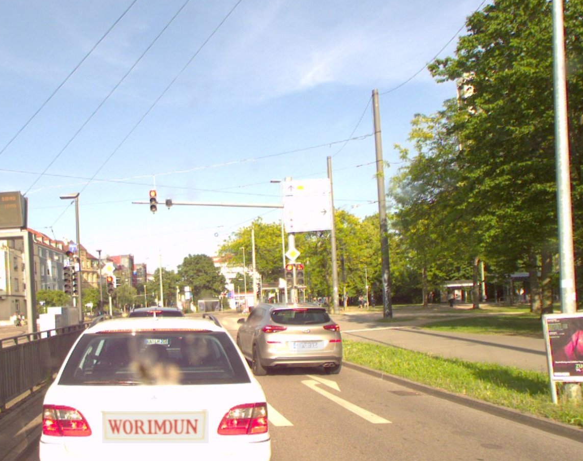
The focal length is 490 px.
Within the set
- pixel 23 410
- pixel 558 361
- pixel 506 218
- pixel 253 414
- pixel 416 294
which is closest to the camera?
pixel 253 414

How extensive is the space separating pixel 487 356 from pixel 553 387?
4751 millimetres

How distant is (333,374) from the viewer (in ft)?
37.1

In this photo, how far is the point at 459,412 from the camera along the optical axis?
7616 mm

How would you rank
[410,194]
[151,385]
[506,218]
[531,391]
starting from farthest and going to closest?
1. [410,194]
2. [506,218]
3. [531,391]
4. [151,385]

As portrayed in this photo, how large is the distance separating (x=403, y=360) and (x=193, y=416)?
9.65 m

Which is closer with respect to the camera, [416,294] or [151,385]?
[151,385]

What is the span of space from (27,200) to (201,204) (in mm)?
11308

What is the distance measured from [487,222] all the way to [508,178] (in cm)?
258

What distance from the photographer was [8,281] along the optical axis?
2654 inches

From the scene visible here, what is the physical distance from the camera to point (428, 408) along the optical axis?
7.76 m

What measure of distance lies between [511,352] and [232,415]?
36.8 feet

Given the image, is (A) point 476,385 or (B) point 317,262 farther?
(B) point 317,262

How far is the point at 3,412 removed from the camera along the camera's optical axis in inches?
214

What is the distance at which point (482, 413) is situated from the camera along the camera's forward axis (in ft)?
24.8

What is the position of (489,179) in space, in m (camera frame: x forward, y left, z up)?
(17.01, -5.43, 1.30)

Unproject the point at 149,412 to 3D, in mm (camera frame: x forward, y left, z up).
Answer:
(3134, 957, -1216)

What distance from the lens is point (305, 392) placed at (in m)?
8.99

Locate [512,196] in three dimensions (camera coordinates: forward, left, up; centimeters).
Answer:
(1780, -631, 83)

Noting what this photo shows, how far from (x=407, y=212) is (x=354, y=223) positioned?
2607 centimetres

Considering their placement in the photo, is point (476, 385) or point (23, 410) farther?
point (476, 385)

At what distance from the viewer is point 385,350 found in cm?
1437

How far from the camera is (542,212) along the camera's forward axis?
17.0 meters
